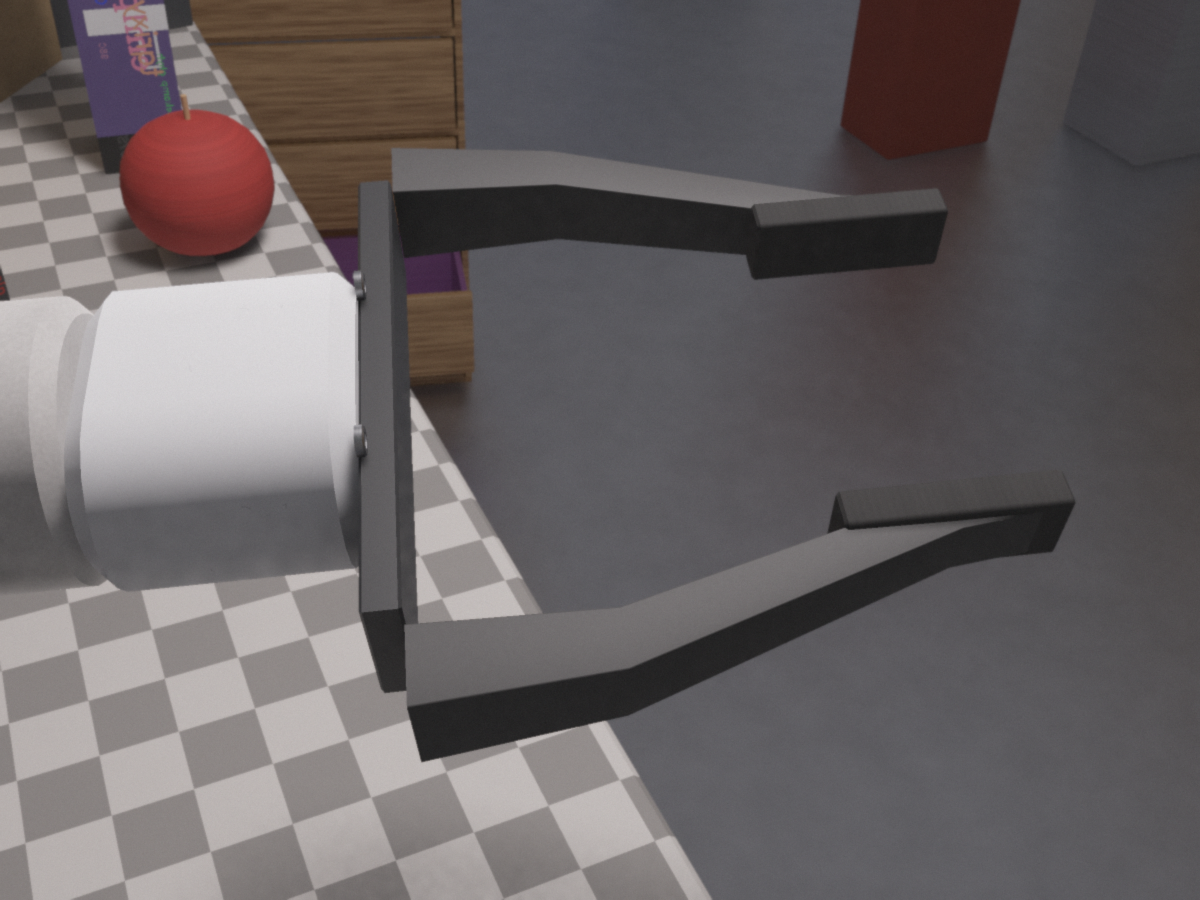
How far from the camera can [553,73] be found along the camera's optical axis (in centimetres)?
304.3

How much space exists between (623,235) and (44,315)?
0.346 feet

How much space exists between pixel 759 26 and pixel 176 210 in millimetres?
3037

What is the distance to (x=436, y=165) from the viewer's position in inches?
9.66

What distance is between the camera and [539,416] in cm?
198.1

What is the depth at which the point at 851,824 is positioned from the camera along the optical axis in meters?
1.415

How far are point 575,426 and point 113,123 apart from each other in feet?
4.502

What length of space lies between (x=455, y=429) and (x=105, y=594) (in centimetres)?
154.7

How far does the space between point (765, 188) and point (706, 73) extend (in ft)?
9.734

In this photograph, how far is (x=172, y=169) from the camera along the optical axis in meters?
0.526

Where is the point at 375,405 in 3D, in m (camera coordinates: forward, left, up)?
(0.203, 0.035, 0.007)

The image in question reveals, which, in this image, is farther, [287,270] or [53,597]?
[287,270]

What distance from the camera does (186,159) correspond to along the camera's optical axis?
527mm

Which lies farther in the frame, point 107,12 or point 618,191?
point 107,12

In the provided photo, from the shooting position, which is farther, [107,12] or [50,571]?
[107,12]

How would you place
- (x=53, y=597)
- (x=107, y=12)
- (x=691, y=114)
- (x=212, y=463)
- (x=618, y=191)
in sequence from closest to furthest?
(x=212, y=463) < (x=618, y=191) < (x=53, y=597) < (x=107, y=12) < (x=691, y=114)

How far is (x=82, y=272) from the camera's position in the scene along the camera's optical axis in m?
0.553

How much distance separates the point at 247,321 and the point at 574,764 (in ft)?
0.634

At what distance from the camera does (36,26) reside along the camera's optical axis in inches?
27.76

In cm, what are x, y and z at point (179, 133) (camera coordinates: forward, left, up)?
(53.2, 17.3, 13.0)

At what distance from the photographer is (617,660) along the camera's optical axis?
17.9 cm

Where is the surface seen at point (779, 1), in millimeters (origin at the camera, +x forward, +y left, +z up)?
(3495, -485, 1211)

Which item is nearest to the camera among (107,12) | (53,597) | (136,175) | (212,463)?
(212,463)
